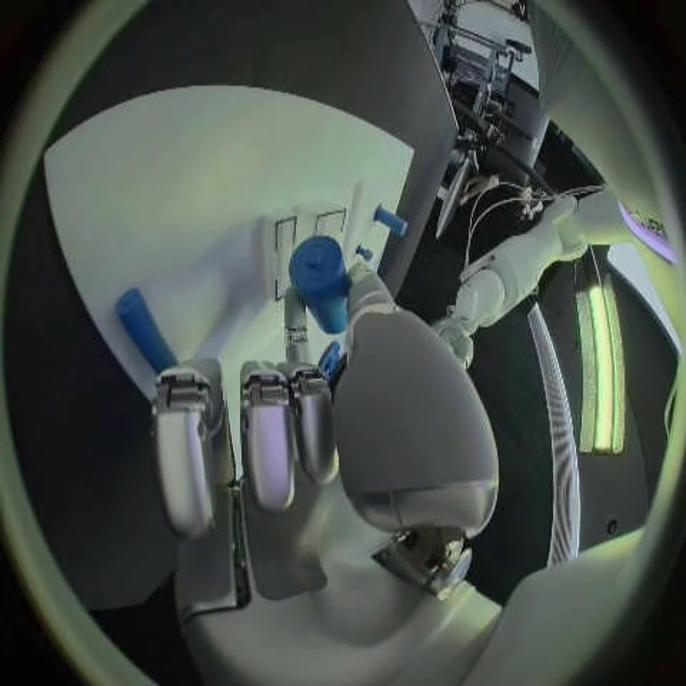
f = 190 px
Work out how far the surface at (260, 136) is from the surface at (336, 192). Use mm.
about 90 mm

How much further from the camera does the surface at (322, 352) appear to be than the surface at (192, 185)? Use mm.
about 277 mm

quick check: the surface at (252, 333) or the surface at (260, 136) closer to cam?
the surface at (260, 136)

How far from the camera would you say the surface at (352, 132) is? Use mm.
about 130 mm

I'm wondering how far the surface at (352, 132) is from the surface at (240, 350). Use mm.
about 183 mm

distance from the surface at (192, 185) to the surface at (252, 333)? Use mm.
about 109 mm

